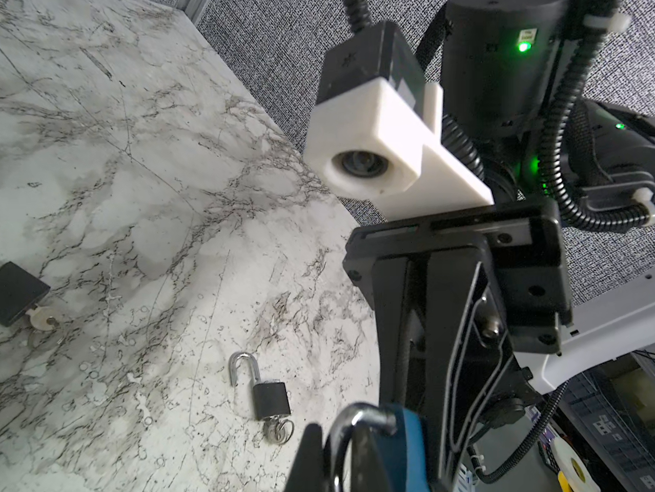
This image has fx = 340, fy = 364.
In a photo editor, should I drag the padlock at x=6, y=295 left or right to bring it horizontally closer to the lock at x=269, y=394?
Right
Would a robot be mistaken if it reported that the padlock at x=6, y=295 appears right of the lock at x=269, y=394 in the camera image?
Yes
